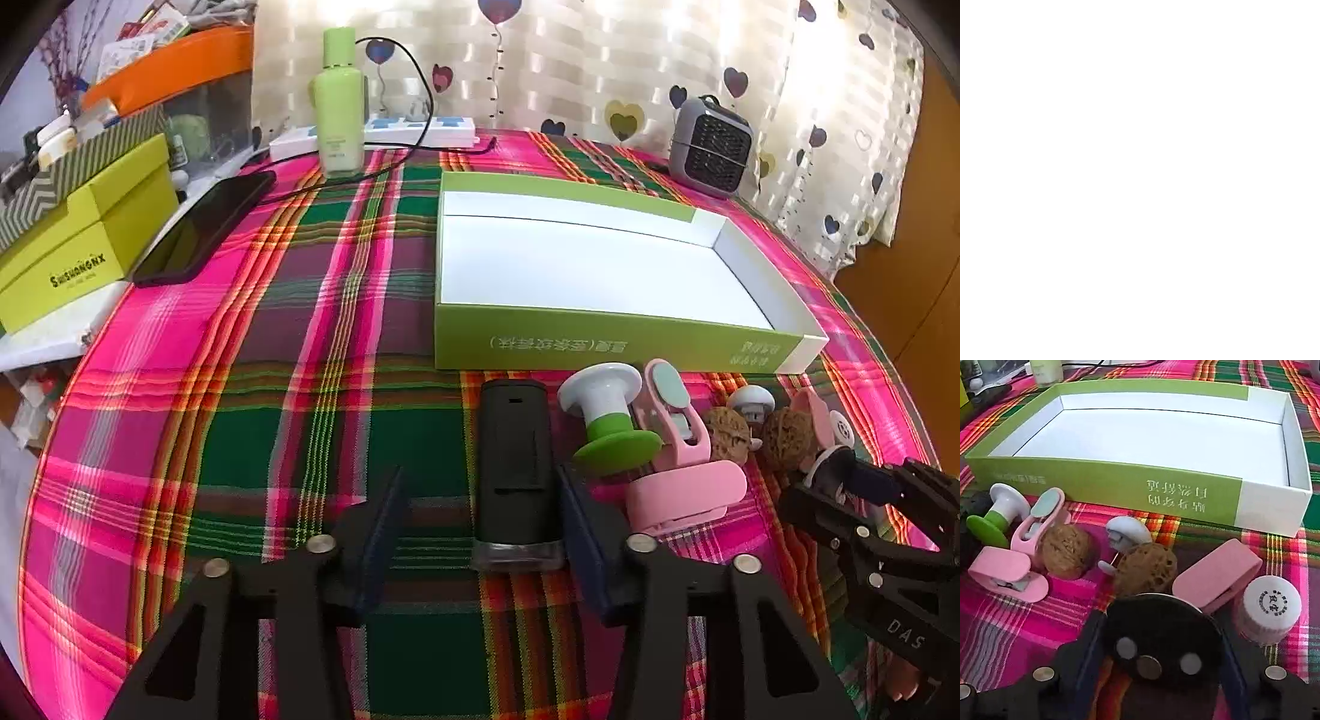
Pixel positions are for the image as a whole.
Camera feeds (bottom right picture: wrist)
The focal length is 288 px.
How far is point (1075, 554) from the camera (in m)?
0.136
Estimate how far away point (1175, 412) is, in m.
0.258
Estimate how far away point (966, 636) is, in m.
0.128
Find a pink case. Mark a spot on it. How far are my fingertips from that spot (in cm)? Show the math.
Where the fingertips would meet: at (1158, 625), depth ~ 12.9 cm
Pink case: at (1218, 576), depth ~ 11.8 cm
Ahead = object depth - fingertip depth = 11.8 - 12.9 = -1.1 cm
Right of the fingertips ~ 2.5 cm
Down from the fingertips ~ -2.4 cm
Distance = sqrt(ahead**2 + right**2 + down**2) = sqrt((-1.1)**2 + 2.5**2 + (-2.4)**2) = 3.6 cm
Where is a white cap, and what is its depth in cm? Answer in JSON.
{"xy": [1267, 603], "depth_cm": 11.1}
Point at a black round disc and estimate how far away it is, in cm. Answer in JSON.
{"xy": [1158, 634], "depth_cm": 10.1}
